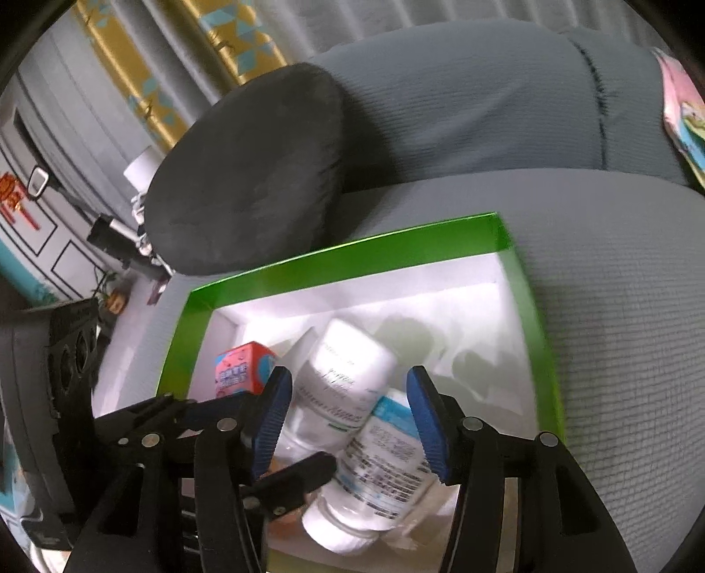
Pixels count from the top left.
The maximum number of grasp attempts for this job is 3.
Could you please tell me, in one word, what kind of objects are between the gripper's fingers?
Bottles
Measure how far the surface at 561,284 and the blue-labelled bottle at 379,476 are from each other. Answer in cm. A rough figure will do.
17
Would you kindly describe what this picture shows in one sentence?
A black gripper reaches into a white box with a green rim, which holds white bottles and a small red box and sits on a grey sofa with a dark round cushion.
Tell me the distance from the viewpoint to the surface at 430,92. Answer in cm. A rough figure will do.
24
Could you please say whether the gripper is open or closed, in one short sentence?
The gripper is open.
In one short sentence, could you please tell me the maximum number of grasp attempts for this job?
The maximum is 3 grasp attempts.
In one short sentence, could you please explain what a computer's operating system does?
An operating system manages a computer's hardware and lets other programs run.
